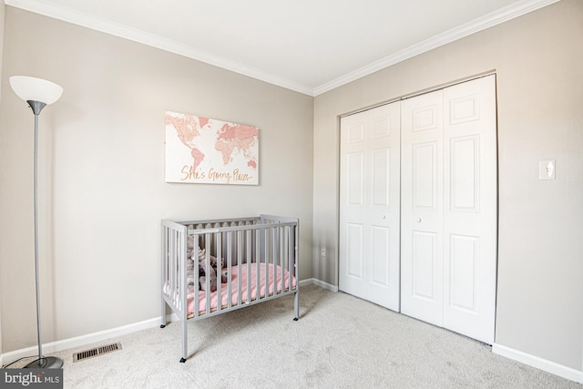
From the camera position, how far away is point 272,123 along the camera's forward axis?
308 centimetres

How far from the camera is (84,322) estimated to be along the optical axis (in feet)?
6.70

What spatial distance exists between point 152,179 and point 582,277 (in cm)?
298

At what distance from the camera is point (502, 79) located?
197 cm

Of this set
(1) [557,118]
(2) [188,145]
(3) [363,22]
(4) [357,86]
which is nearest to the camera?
(1) [557,118]

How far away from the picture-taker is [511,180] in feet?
6.27

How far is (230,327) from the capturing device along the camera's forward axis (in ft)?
7.56

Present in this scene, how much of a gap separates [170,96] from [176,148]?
0.45 metres

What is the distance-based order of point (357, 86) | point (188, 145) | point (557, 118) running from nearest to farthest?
point (557, 118) → point (188, 145) → point (357, 86)

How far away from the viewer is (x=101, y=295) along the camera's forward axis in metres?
2.11

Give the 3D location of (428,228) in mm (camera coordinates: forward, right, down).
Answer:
(2420, 1177, 289)

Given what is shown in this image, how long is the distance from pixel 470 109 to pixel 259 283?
6.99 ft

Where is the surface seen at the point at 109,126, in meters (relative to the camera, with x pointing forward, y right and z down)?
(2.12, -1.37, -0.52)

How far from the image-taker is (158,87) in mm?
2338

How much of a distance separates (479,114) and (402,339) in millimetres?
1795

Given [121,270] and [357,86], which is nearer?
[121,270]

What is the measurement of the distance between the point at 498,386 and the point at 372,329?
868mm

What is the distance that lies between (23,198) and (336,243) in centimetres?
270

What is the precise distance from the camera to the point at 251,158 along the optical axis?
2871 mm

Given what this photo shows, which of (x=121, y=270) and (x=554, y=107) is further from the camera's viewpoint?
(x=121, y=270)

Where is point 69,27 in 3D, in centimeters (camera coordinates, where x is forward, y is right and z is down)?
(198, -156, -117)

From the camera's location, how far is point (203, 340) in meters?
2.09

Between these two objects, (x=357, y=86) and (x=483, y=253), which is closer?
(x=483, y=253)
